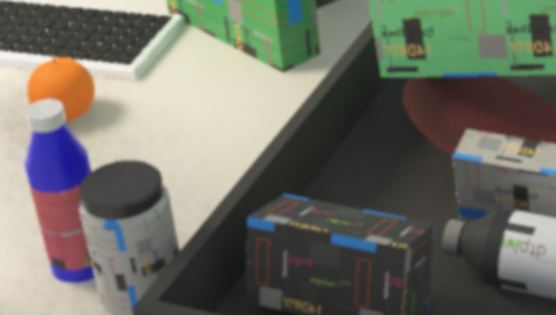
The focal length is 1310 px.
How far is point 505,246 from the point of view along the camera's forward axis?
3.456 ft

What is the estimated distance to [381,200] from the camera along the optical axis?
121.6 cm

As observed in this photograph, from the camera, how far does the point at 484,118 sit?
1.261 meters

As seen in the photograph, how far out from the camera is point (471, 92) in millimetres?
1289

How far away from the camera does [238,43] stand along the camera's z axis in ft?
4.846

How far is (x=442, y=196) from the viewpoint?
1211 mm

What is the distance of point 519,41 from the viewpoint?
1.202m

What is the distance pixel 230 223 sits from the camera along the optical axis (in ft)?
3.647

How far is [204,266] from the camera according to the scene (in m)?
1.082
